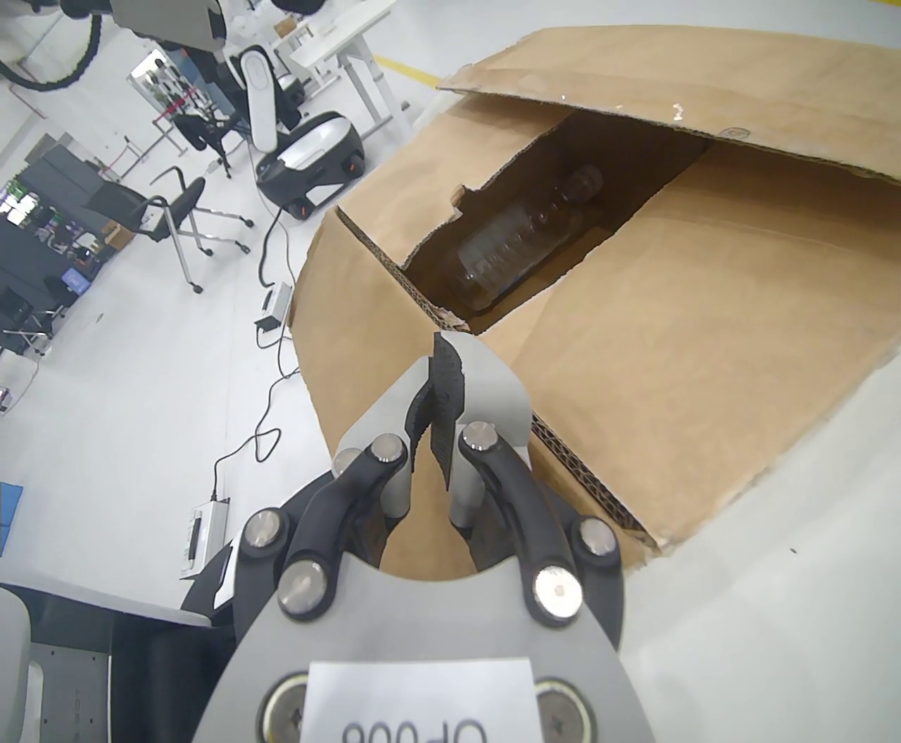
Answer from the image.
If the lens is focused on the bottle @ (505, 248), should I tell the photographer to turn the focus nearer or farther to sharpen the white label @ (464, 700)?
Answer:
Nearer.
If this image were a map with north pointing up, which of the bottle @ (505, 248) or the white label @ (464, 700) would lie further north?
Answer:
The bottle.
